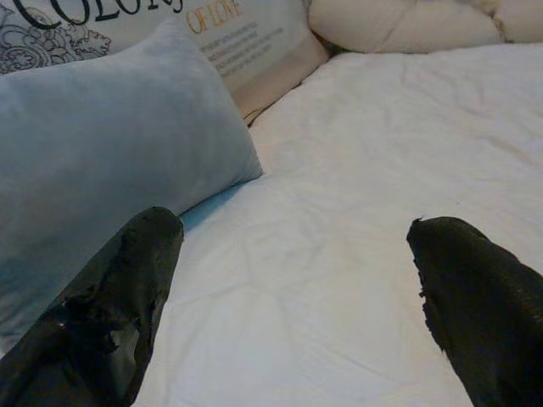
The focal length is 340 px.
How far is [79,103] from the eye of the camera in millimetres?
347

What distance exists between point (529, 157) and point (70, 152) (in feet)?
1.833

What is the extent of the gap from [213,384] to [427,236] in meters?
0.248

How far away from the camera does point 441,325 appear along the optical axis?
0.086 metres

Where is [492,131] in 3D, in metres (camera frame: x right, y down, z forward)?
(0.346, -0.109, 0.535)

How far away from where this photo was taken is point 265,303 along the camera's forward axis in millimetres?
332

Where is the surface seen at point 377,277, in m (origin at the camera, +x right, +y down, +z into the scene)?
(0.104, 0.076, 0.337)

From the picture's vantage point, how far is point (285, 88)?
84.6 cm

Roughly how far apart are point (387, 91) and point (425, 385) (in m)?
0.630

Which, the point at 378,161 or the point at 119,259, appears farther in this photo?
the point at 378,161

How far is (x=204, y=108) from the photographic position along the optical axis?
44.1 centimetres

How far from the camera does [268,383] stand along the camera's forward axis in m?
0.269

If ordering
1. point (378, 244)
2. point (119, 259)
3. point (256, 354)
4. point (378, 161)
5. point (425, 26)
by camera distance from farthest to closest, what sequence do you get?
point (425, 26)
point (378, 161)
point (378, 244)
point (256, 354)
point (119, 259)

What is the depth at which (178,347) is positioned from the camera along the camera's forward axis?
310 millimetres

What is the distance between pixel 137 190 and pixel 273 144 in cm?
30.0

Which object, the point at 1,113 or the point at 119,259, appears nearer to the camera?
the point at 119,259

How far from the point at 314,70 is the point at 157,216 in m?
0.956

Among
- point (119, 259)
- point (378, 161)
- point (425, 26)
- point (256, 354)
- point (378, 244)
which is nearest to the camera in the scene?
point (119, 259)

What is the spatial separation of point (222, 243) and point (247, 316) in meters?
0.115

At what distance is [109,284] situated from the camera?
0.213ft

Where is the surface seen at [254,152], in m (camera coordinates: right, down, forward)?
(-0.026, -0.075, 0.533)

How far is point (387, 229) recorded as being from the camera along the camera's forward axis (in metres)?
0.392

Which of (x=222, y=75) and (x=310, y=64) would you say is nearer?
(x=222, y=75)
